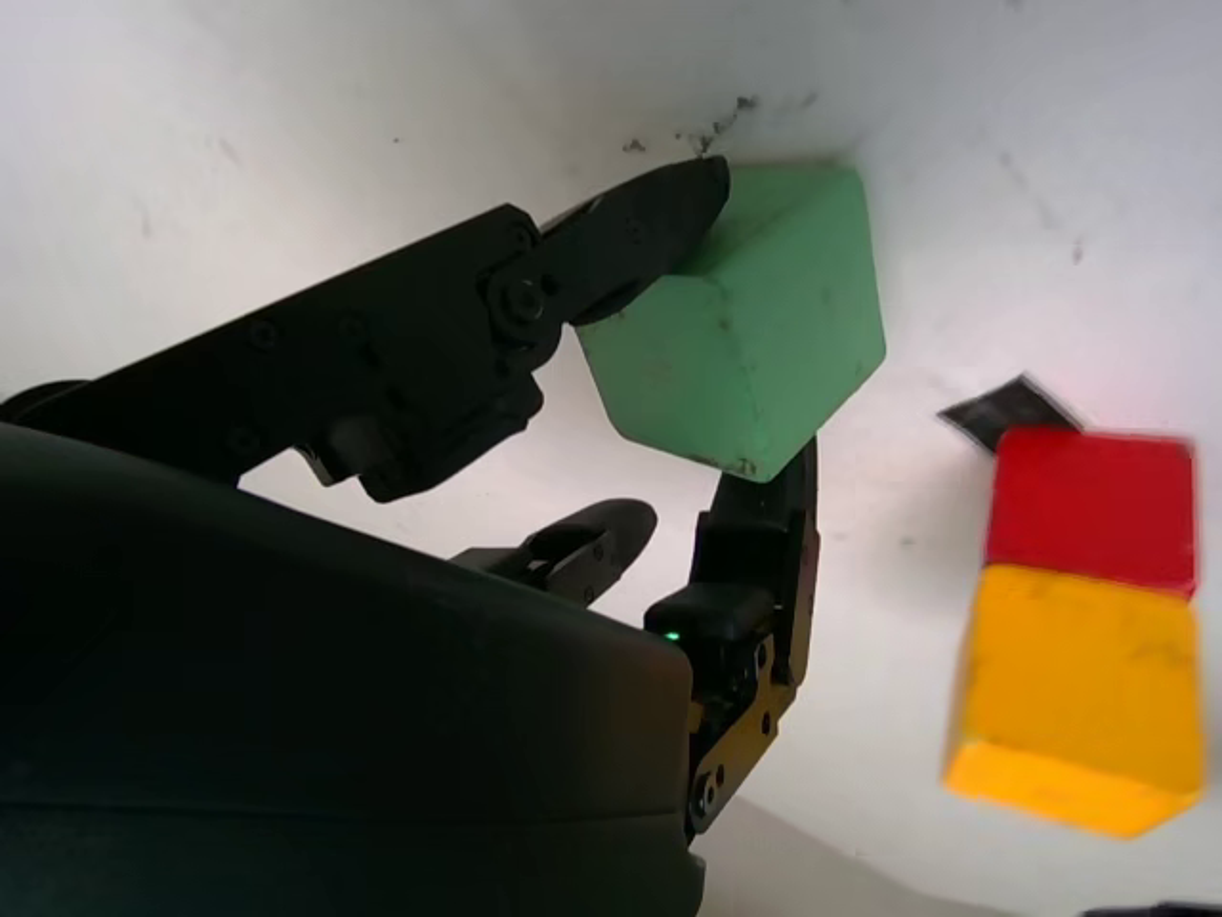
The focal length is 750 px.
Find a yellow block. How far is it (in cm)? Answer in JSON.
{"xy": [1075, 726], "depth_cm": 16.6}
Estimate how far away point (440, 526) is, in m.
0.474
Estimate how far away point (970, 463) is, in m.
0.242
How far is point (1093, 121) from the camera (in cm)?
14.7
